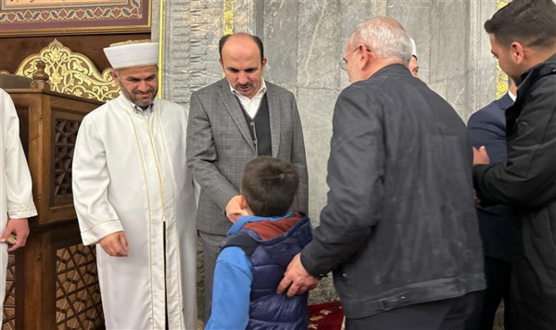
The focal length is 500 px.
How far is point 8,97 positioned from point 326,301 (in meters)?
2.78

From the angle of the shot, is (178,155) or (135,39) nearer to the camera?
(178,155)

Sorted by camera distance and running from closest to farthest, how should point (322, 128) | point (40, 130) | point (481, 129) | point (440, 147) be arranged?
point (440, 147) < point (481, 129) < point (40, 130) < point (322, 128)

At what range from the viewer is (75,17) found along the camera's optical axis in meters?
4.61

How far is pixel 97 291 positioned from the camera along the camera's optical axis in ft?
11.2

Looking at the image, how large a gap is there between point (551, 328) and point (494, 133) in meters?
0.92

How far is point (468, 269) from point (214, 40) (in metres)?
2.76

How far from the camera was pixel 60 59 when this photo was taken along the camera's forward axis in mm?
4734

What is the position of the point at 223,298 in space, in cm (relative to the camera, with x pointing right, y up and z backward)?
(-18, -45, -168)

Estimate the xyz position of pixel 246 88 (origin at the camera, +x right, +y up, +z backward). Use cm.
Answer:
(-16, 40, -259)

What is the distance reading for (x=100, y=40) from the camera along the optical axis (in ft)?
15.2

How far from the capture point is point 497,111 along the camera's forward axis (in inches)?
93.0

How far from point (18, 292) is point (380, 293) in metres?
2.27

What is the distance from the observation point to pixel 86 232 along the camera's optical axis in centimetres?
259

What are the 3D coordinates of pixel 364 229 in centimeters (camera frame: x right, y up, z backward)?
(25, -19, -146)

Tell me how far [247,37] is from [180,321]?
63.5 inches

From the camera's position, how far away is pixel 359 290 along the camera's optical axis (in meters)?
1.54

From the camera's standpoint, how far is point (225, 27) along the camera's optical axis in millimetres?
3768

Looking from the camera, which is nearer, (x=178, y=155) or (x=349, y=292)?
(x=349, y=292)

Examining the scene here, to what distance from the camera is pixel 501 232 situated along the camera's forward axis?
92.2 inches

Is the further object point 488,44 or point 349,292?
point 488,44

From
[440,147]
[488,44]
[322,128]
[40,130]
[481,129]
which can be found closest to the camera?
[440,147]

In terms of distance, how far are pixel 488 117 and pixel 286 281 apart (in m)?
1.32
